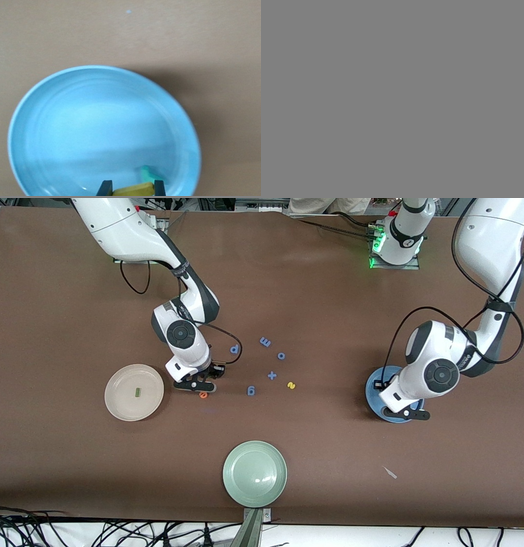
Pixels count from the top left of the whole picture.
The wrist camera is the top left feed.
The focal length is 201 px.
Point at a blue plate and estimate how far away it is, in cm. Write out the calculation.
Pixel: (55, 124)
Endpoints: (8, 146), (194, 130)
Apparent size = sqrt((194 - 8)^2 + (146 - 130)^2) = 187 px
True size ≈ 18.4 cm
Depth = focal length * true size / apparent size = 201 * 18.4 / 187 = 19.8 cm
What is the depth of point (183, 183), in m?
0.215
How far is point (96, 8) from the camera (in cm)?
18.3
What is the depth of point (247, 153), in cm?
21.9
